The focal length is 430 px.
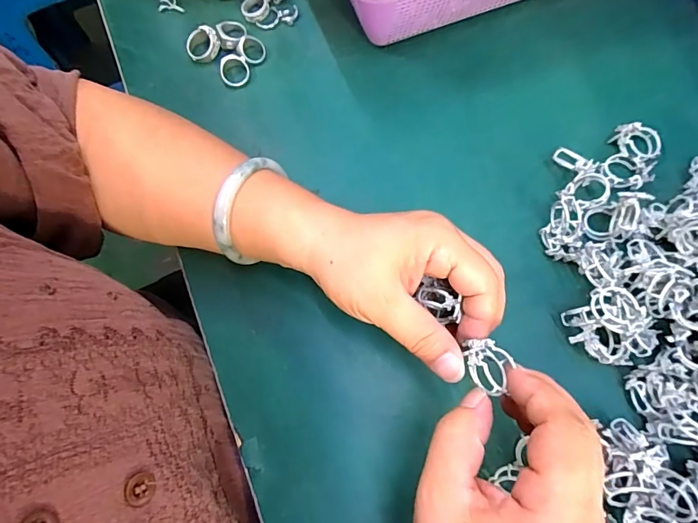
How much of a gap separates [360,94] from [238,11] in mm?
131

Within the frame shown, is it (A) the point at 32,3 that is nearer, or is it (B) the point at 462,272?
(B) the point at 462,272

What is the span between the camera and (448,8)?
12.98 inches

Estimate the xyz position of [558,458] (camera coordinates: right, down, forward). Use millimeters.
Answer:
(82, 77, 169)

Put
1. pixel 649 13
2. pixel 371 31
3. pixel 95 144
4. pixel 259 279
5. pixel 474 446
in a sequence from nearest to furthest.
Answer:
1. pixel 474 446
2. pixel 95 144
3. pixel 259 279
4. pixel 371 31
5. pixel 649 13

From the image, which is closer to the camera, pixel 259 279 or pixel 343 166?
pixel 259 279

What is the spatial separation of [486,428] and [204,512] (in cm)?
13.4

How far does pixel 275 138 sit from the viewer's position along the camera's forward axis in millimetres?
340

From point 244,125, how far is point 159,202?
0.387 ft

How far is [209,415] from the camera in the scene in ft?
0.820

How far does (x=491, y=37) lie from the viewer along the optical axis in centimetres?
36.0

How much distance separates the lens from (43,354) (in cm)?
16.9

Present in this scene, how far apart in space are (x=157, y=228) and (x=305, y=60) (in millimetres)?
192

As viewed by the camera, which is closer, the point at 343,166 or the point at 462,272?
the point at 462,272

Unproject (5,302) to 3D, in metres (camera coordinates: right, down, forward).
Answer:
(-0.138, 0.017, 0.168)

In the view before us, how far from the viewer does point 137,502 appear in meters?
0.174

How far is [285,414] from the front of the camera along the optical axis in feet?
0.913

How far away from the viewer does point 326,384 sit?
0.284 m

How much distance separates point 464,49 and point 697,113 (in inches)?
7.29

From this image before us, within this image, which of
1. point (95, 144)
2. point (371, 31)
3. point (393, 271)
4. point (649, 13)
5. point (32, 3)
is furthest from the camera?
point (32, 3)

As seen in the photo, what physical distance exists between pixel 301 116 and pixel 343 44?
7.8 cm

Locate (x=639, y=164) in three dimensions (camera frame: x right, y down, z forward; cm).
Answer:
(21.0, -7.0, 31.7)

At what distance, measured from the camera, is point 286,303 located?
29.7cm
